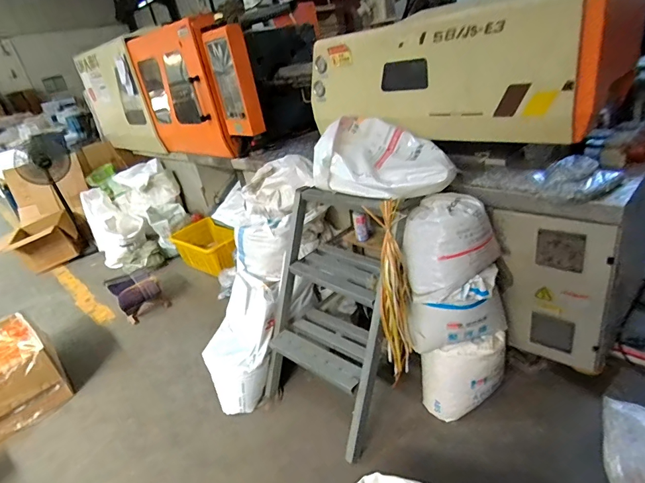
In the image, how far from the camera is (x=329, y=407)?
161.6cm

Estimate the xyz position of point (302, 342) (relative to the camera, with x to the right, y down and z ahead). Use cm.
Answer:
(-8.2, 42.3, 164.8)

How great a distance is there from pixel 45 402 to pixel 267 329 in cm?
109.0

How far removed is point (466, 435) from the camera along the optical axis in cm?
147.6

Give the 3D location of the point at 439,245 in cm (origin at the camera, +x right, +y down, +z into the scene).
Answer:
(38.6, 1.2, 130.2)

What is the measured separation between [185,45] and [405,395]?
210.7 cm

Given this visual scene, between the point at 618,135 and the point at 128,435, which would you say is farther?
the point at 128,435

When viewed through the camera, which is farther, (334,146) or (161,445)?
(161,445)

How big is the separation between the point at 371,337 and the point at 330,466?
0.50 m

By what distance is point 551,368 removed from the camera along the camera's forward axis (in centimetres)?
152.1

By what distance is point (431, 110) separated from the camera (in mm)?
1582

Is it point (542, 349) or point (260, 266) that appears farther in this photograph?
point (260, 266)

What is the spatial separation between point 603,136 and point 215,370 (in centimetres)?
188.4

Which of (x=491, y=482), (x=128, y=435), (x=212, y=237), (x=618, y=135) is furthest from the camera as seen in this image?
(x=212, y=237)

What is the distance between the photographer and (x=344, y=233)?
6.143 feet

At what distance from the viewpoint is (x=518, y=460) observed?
1.41 m

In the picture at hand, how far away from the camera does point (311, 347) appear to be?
5.322ft

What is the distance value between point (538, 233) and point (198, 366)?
1570mm

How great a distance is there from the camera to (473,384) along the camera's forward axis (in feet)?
4.66

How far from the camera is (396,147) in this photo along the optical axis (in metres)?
1.55

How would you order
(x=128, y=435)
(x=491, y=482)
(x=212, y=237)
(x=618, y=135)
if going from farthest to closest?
(x=212, y=237), (x=128, y=435), (x=618, y=135), (x=491, y=482)

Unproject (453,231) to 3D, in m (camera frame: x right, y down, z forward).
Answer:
(0.427, -0.033, 1.278)

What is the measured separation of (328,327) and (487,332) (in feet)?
2.09
